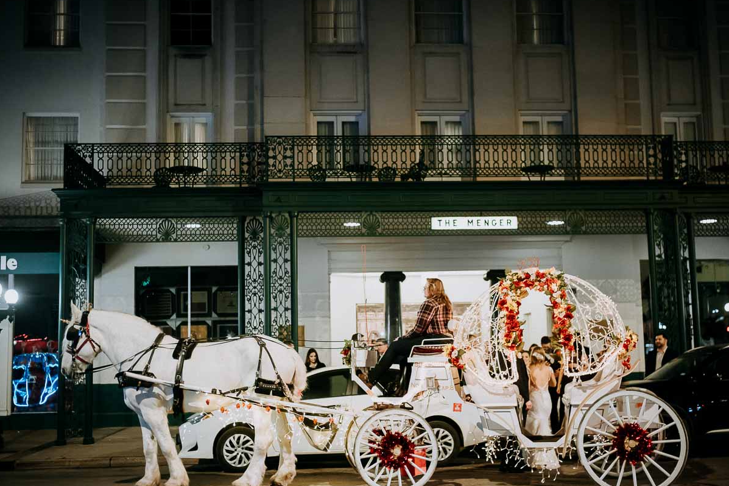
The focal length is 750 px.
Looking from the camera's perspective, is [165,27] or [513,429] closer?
[513,429]

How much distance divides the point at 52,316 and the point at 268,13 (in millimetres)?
8834

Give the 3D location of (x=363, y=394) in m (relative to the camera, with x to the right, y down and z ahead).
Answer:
(-0.01, 2.26, 11.13)

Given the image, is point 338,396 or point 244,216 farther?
point 244,216

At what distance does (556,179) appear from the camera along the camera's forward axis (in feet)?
60.0

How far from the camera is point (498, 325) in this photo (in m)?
8.99

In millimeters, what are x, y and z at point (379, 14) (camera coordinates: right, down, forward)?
(380, -5636, 18685)

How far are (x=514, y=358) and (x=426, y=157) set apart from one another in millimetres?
9528

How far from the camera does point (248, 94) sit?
1857cm

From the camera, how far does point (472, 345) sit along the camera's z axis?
8919 millimetres

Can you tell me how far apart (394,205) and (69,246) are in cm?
675

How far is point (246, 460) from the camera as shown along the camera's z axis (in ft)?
35.9

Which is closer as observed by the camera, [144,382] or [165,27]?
[144,382]

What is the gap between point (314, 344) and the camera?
17736mm

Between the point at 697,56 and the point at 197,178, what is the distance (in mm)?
13114

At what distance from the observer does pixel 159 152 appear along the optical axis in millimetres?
17044

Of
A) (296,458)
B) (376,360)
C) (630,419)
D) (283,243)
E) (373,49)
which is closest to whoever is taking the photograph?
(630,419)

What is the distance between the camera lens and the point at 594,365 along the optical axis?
30.8 feet

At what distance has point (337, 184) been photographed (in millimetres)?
15739

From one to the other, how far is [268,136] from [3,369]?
329 inches

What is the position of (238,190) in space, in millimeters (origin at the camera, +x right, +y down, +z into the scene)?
(-2702, -1127, 16215)

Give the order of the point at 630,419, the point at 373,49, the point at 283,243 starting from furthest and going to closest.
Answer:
the point at 373,49 → the point at 283,243 → the point at 630,419

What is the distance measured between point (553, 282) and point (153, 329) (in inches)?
193
